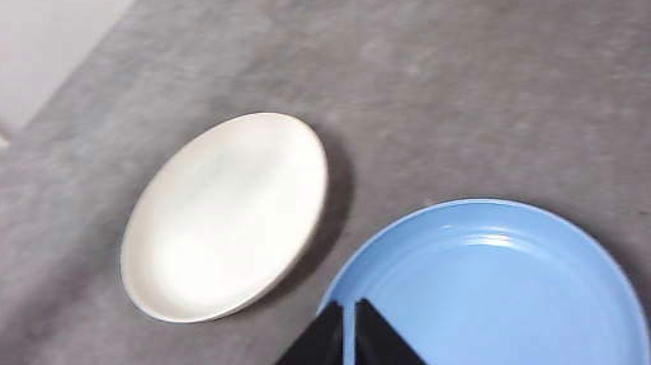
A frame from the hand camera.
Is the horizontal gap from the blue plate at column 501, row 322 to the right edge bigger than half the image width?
no
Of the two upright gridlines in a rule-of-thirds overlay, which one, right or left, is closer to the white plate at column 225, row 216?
left
